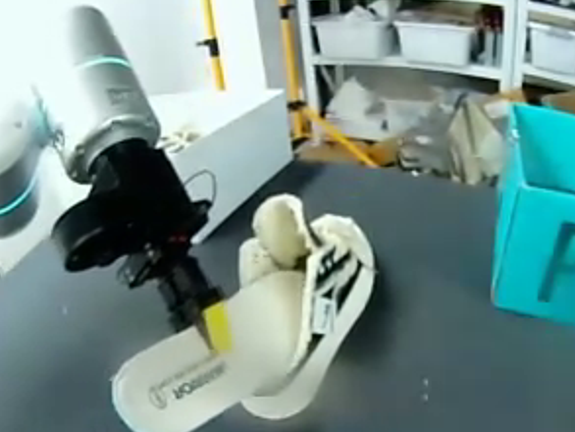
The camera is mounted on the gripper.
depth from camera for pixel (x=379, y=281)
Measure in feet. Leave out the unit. 1.6
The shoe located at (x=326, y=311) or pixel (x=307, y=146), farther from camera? pixel (x=307, y=146)
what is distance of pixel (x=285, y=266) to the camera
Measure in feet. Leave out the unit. 1.3
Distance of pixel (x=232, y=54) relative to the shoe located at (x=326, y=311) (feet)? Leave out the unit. 7.4
